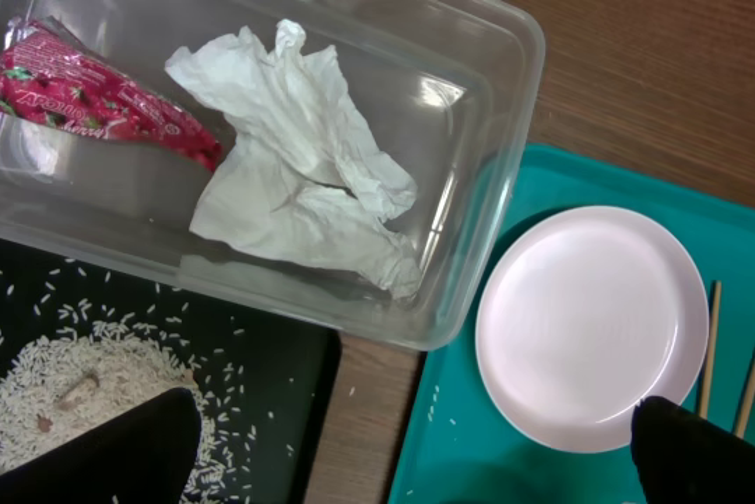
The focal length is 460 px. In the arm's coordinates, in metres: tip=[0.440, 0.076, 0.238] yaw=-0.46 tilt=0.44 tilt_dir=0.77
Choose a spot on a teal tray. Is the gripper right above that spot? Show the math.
Teal tray: pixel (470, 462)
Spot straight below the gripper: (365, 286)
Error right in the image ≈ 0.083 m
Error up in the image ≈ -0.140 m
Image right, in the arm's axes = (cos(yaw), sin(yaw)) = (cos(-0.46), sin(-0.46)) = (0.896, -0.444)
Image up, in the arm's axes = (-sin(yaw), cos(yaw)) = (0.444, 0.896)
Move = error right × image right + error up × image up = 0.083 × (0.896, -0.444) + (-0.140) × (0.444, 0.896) = (0.012, -0.162) m
Goal = tip + move = (0.440, 0.076) + (0.012, -0.162) = (0.452, -0.086) m
Distance to move = √(0.012² + (-0.162)²) = 0.162 m
Lined up (within 0.02 m)? 0.162 ≥ 0.02, so no
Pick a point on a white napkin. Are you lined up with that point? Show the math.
White napkin: pixel (271, 209)
Spot straight below the gripper: (365, 286)
Error right in the image ≈ -0.062 m
Error up in the image ≈ 0.053 m
Image right, in the arm's axes = (cos(yaw), sin(yaw)) = (cos(-0.46), sin(-0.46)) = (0.896, -0.444)
Image up, in the arm's axes = (-sin(yaw), cos(yaw)) = (0.444, 0.896)
Move = error right × image right + error up × image up = -0.062 × (0.896, -0.444) + 0.053 × (0.444, 0.896) = (-0.032, 0.075) m
Goal = tip + move = (0.440, 0.076) + (-0.032, 0.075) = (0.408, 0.151) m
Distance to move = √((-0.032)² + 0.075²) = 0.082 m
Lined up (within 0.02 m)? 0.082 ≥ 0.02, so no
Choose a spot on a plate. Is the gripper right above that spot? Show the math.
Plate: pixel (592, 322)
Spot straight below the gripper: (365, 286)
Error right in the image ≈ 0.177 m
Error up in the image ≈ -0.029 m
Image right, in the arm's axes = (cos(yaw), sin(yaw)) = (cos(-0.46), sin(-0.46)) = (0.896, -0.444)
Image up, in the arm's axes = (-sin(yaw), cos(yaw)) = (0.444, 0.896)
Move = error right × image right + error up × image up = 0.177 × (0.896, -0.444) + (-0.029) × (0.444, 0.896) = (0.146, -0.105) m
Goal = tip + move = (0.440, 0.076) + (0.146, -0.105) = (0.586, -0.029) m
Distance to move = √(0.146² + (-0.105)²) = 0.180 m
Lined up (within 0.02 m)? 0.180 ≥ 0.02, so no
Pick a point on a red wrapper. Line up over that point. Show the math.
Red wrapper: pixel (48, 83)
Spot straight below the gripper: (365, 286)
Error right in the image ≈ -0.193 m
Error up in the image ≈ 0.126 m
Image right, in the arm's axes = (cos(yaw), sin(yaw)) = (cos(-0.46), sin(-0.46)) = (0.896, -0.444)
Image up, in the arm's axes = (-sin(yaw), cos(yaw)) = (0.444, 0.896)
Move = error right × image right + error up × image up = -0.193 × (0.896, -0.444) + 0.126 × (0.444, 0.896) = (-0.117, 0.199) m
Goal = tip + move = (0.440, 0.076) + (-0.117, 0.199) = (0.323, 0.275) m
Distance to move = √((-0.117)² + 0.199²) = 0.231 m
Lined up to begin with (within 0.02 m)? 0.231 ≥ 0.02, so no
